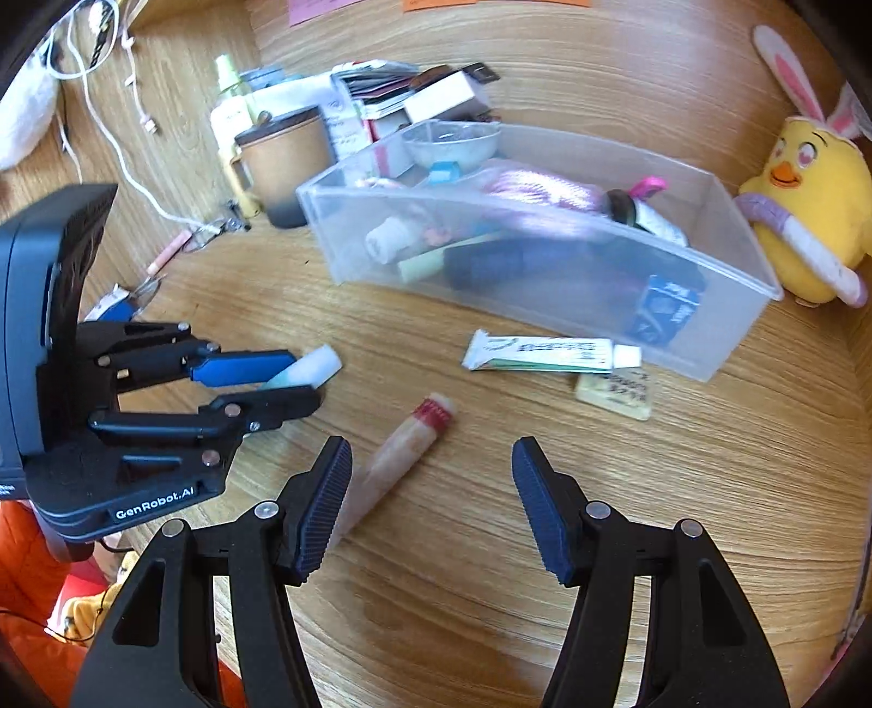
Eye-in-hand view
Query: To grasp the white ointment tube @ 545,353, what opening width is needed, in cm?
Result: 1.6 cm
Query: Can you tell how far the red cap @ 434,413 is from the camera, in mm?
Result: 141 mm
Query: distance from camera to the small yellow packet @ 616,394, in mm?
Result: 136 mm
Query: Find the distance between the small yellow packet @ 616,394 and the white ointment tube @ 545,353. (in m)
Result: 0.039 m
